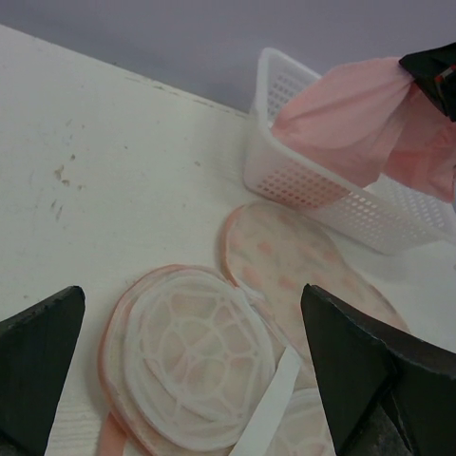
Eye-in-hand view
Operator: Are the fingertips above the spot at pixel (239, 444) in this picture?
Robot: yes
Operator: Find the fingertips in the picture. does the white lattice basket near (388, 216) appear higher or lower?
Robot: higher
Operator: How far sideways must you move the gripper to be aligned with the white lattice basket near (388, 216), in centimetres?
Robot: right 23.6
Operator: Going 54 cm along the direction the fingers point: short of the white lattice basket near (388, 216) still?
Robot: no
